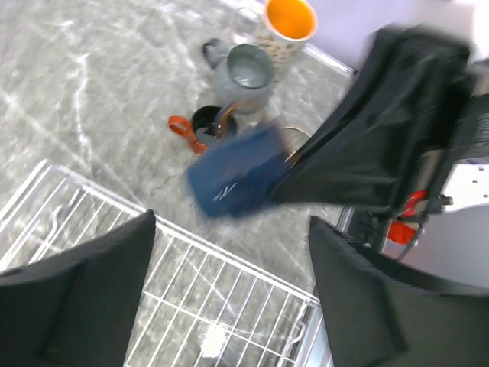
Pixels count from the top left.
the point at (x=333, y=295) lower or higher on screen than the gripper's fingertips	Lower
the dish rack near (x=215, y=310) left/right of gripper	Left
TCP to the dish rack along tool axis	2.3 inches
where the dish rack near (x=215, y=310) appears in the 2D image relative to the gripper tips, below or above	Below
